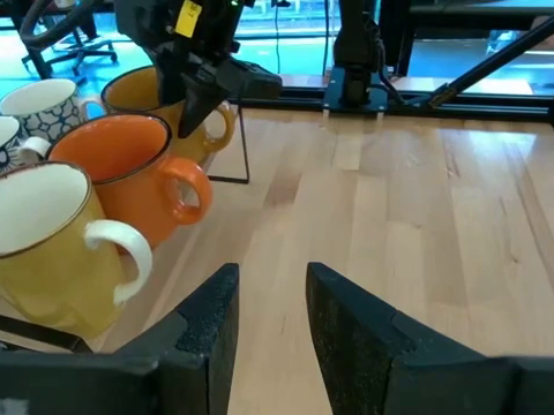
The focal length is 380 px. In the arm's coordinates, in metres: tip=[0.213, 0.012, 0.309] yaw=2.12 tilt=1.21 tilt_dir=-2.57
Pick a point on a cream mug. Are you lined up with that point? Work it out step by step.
Cream mug: pixel (37, 241)
Going straight down, the gripper lands: below the image
Offset right in the image ≈ -0.126 m
Offset up in the image ≈ 0.077 m
Image right, in the arm's axes = (cos(yaw), sin(yaw)) = (cos(2.12), sin(2.12)) = (-0.522, 0.853)
Image up, in the arm's axes = (-sin(yaw), cos(yaw)) = (-0.853, -0.522)
Move = offset right × image right + offset up × image up = -0.126 × (-0.522, 0.853) + 0.077 × (-0.853, -0.522) = (0.000, -0.148) m
Target = tip + move = (0.213, 0.012) + (0.000, -0.148) = (0.213, -0.136) m
Distance to move = √(0.000² + (-0.148)²) = 0.148 m
Lined up (within 0.02 m)? 0.148 ≥ 0.02, so no
